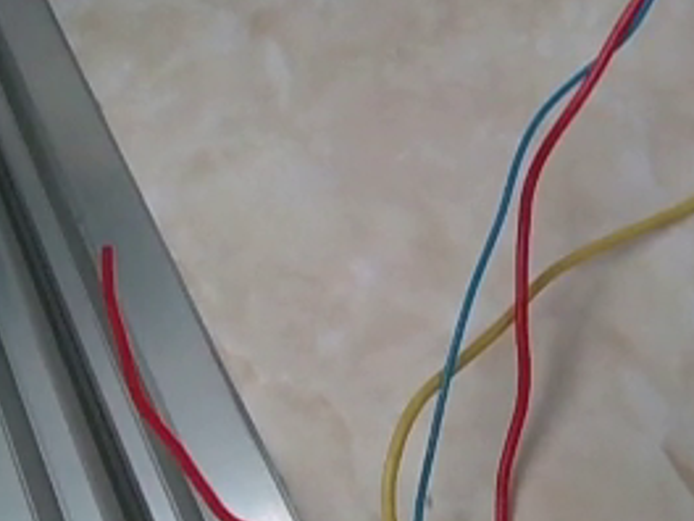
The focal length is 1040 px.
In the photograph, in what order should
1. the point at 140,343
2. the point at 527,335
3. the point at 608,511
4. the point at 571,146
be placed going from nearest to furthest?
the point at 608,511 → the point at 527,335 → the point at 571,146 → the point at 140,343

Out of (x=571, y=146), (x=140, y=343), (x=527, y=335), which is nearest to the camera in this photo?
(x=527, y=335)

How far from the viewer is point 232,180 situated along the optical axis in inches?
12.33

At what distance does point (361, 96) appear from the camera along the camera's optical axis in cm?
31.0

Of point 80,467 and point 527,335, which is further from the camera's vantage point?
point 80,467

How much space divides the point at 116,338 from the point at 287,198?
0.062 meters

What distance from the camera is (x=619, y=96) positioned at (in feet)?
0.910

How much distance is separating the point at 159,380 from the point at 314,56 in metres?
0.109

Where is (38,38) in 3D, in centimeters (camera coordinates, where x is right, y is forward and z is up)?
(-10.8, 37.5, 7.8)

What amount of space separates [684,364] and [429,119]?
0.338 ft

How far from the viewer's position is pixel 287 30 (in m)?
0.331

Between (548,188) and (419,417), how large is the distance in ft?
0.229

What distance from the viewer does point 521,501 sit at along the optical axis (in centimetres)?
24.1

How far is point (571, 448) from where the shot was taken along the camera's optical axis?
0.242m

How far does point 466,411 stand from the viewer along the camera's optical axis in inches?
10.06

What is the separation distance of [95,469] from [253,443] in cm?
4.8

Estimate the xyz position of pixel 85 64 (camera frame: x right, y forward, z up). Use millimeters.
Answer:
(-87, 357, 66)

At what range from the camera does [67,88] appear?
14.13 inches

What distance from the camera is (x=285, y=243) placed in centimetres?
29.7

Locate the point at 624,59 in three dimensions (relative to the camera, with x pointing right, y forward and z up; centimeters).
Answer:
(7.7, 28.2, 5.6)

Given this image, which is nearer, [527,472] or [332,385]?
[527,472]

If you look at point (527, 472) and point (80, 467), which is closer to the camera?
point (527, 472)

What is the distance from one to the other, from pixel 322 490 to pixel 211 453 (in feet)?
0.115
